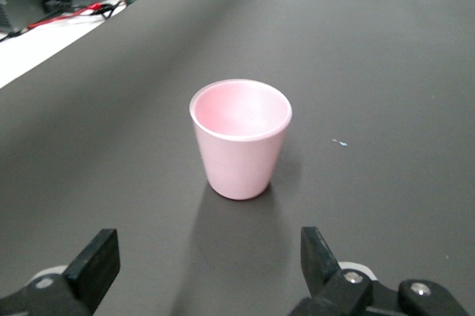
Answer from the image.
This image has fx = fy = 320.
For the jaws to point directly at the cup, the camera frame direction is up.
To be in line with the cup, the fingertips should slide 19 millimeters right.
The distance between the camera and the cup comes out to 276 millimeters.
